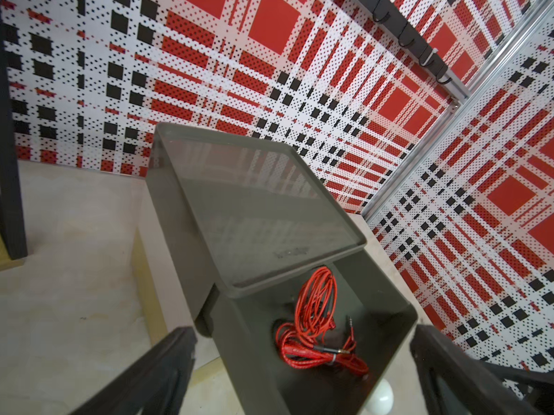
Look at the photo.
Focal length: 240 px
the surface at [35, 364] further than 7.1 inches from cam Yes
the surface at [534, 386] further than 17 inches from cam No
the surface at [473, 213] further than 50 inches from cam No
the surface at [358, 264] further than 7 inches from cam Yes
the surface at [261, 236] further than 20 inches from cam No
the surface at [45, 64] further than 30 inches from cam No
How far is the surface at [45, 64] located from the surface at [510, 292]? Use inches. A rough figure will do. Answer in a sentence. I'd say 38 inches.
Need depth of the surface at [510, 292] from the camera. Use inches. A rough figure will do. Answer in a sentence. It's about 20 inches away.
